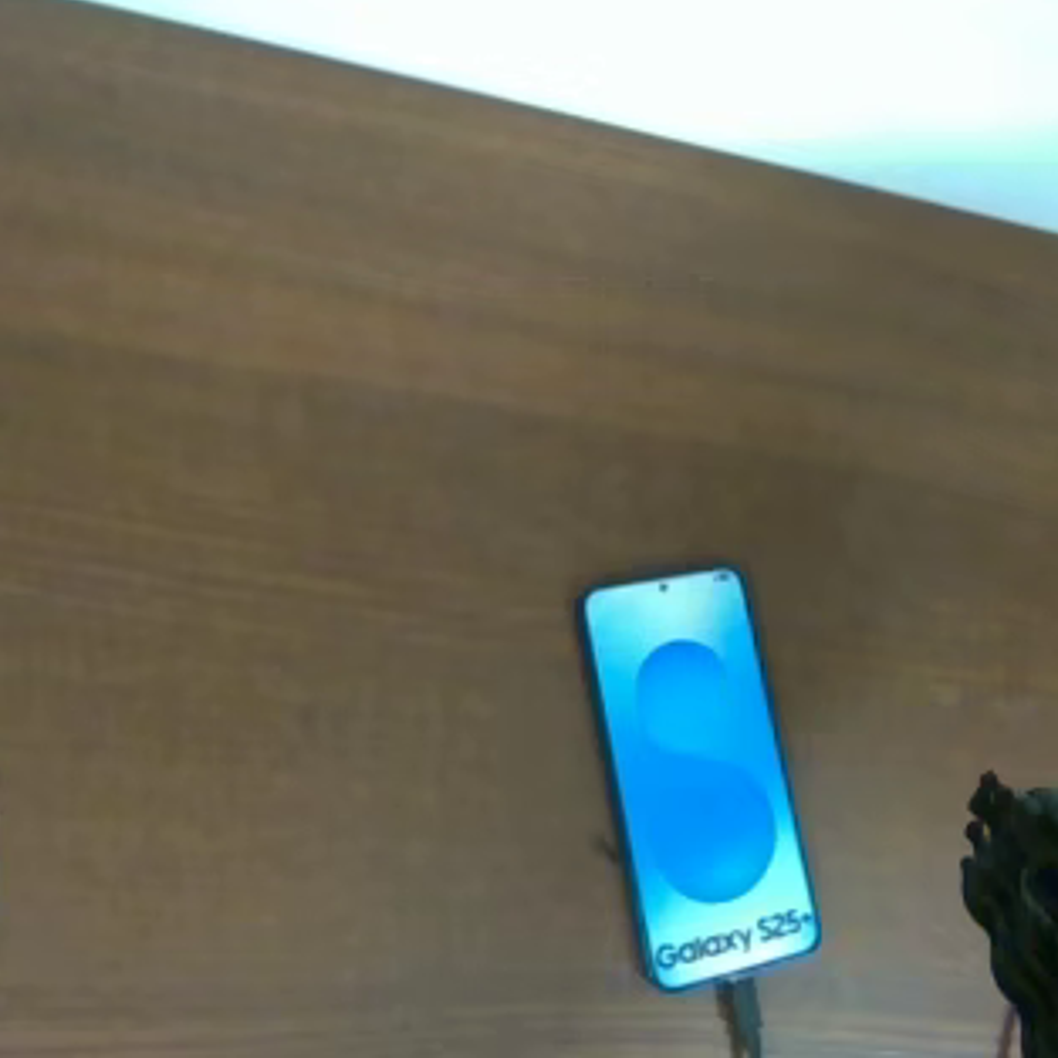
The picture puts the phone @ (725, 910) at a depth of 0.43 metres.
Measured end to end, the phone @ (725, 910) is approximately 0.16 metres.
